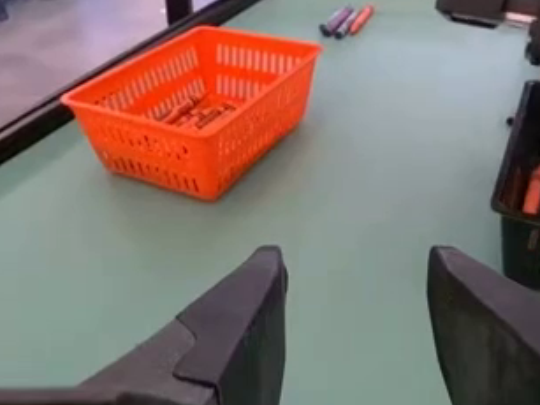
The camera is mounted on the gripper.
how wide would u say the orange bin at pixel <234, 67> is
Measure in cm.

17.4 cm

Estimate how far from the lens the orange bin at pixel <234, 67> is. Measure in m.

0.467 m

